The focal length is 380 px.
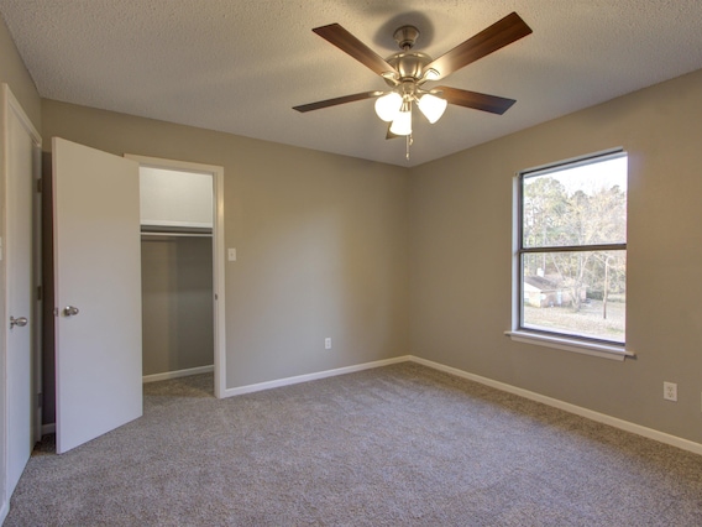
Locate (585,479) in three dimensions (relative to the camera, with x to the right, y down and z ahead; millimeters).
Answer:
(1323, 1216, 2107)

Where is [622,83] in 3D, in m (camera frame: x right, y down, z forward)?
(1.86, -1.23, 2.54)

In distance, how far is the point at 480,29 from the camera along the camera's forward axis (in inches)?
79.2

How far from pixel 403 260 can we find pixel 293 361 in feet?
5.98

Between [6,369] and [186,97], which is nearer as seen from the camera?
[6,369]

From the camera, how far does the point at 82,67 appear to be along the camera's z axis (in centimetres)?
245

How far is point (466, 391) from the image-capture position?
3.59 m

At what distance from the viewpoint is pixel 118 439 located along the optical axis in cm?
272

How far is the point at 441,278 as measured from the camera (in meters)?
4.32

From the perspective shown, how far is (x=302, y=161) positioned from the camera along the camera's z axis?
4.01 metres

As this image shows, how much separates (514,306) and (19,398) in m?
3.72

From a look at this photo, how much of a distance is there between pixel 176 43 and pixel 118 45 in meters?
0.34

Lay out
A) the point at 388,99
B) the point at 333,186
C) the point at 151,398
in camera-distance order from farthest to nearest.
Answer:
1. the point at 333,186
2. the point at 151,398
3. the point at 388,99

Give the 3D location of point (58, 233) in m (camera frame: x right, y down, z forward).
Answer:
(-1.92, -0.20, 2.57)

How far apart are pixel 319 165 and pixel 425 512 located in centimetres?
329

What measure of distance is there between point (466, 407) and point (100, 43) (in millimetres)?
3561

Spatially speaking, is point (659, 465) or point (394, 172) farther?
point (394, 172)

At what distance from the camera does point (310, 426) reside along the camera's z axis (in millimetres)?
2887

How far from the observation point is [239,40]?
6.98 feet

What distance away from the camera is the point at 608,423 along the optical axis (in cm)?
279

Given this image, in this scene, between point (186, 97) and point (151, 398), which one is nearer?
point (186, 97)

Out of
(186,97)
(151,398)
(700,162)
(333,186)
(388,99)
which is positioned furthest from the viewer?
(333,186)

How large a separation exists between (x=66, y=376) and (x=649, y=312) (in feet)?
13.1
